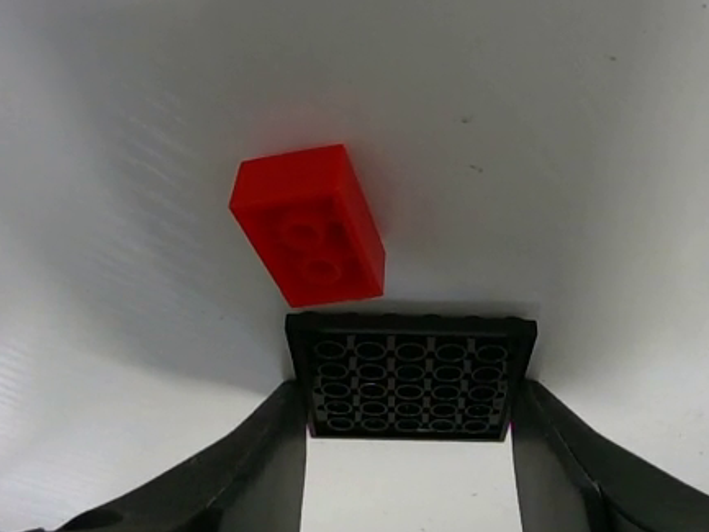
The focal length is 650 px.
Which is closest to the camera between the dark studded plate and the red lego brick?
the red lego brick
